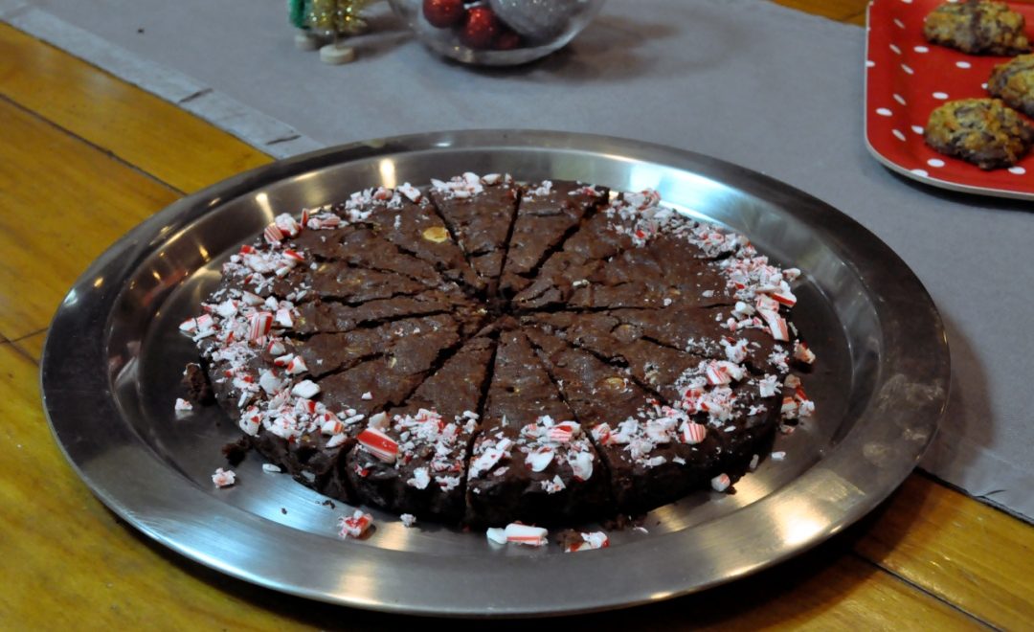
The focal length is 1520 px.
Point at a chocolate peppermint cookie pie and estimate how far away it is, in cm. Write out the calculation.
Position in the image: (502, 349)
Edges: (181, 329), (812, 360)
Apparent size = sqrt((812 - 181)**2 + (360 - 329)**2) = 632 px
Actual size ~ 25.1 cm
Depth = focal length * actual size / apparent size = 1520 * 25.1 / 632 = 60.4 cm
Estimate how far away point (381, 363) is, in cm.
59.5
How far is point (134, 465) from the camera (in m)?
0.547
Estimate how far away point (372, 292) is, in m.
0.640
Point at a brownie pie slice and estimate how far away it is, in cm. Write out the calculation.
Position in the image: (531, 449)
Edges: (506, 331), (546, 521)
Apparent size = sqrt((546 - 506)**2 + (521 - 331)**2) = 194 px
Actual size ~ 7.0 cm
Depth = focal length * actual size / apparent size = 1520 * 7.0 / 194 = 54.8 cm
